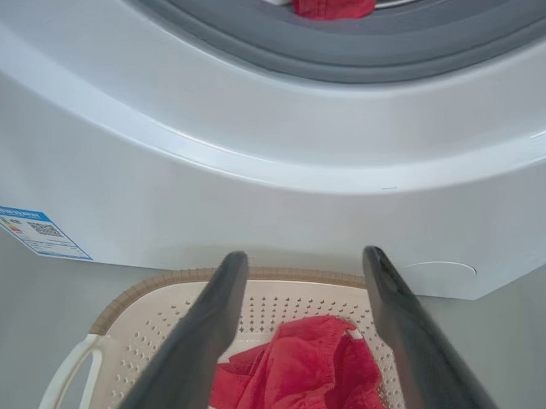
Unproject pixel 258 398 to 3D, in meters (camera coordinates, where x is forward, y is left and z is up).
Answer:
(0.282, 0.013, -0.183)

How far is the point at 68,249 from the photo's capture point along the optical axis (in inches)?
12.66

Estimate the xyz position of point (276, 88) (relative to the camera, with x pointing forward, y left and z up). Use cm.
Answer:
(16.8, -0.3, 6.5)

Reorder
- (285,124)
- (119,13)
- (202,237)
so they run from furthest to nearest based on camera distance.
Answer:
1. (202,237)
2. (285,124)
3. (119,13)

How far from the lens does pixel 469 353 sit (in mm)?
349

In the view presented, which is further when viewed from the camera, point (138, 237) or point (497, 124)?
point (138, 237)

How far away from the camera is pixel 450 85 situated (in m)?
0.15

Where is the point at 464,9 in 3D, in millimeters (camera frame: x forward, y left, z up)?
(139, -98, 101)

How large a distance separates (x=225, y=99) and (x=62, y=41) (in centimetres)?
8.2

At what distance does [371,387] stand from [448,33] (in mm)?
321

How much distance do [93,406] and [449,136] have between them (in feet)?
1.04

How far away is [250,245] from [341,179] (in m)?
0.12

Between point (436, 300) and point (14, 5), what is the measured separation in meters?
0.48

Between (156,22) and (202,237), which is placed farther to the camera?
(202,237)

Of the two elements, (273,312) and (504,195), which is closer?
(504,195)

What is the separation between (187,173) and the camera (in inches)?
8.25

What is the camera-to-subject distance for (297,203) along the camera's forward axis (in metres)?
0.23

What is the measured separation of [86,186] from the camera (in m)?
0.23

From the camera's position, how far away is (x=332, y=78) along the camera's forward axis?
0.16 metres

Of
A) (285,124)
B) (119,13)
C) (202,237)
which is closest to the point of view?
(119,13)

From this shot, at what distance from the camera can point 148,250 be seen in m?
0.32

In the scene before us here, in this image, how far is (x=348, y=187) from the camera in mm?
212

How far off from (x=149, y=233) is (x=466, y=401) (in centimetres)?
27.6
